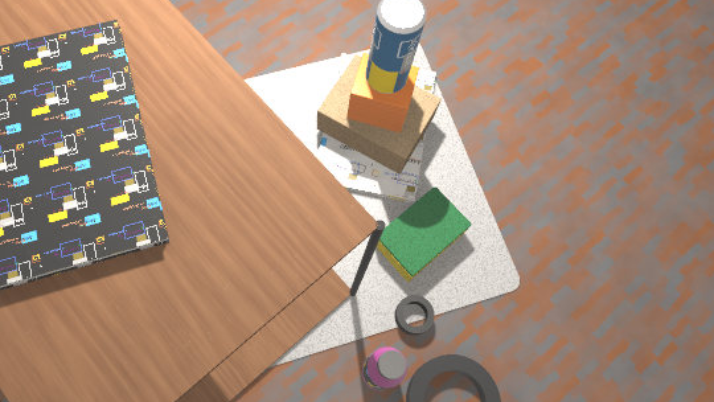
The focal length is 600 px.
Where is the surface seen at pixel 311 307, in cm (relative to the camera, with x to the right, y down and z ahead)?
(-6.0, 13.7, 78.0)

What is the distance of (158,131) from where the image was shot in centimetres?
52.6

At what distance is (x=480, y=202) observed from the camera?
0.86 meters

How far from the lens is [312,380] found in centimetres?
75.8

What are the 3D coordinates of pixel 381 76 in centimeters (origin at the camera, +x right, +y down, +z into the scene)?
(2.8, -14.9, 71.0)

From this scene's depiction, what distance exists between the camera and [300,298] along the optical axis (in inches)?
30.81

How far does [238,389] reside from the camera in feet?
2.42

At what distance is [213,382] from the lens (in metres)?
0.74

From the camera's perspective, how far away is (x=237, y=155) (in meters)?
0.53

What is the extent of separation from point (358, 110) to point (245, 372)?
361 mm

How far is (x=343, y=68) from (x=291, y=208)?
1.445 feet

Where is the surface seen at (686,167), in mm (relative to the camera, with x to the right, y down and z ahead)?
(483, -50, 905)

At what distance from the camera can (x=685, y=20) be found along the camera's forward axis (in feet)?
3.27

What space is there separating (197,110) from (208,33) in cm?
42.7

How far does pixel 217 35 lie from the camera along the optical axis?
3.003ft
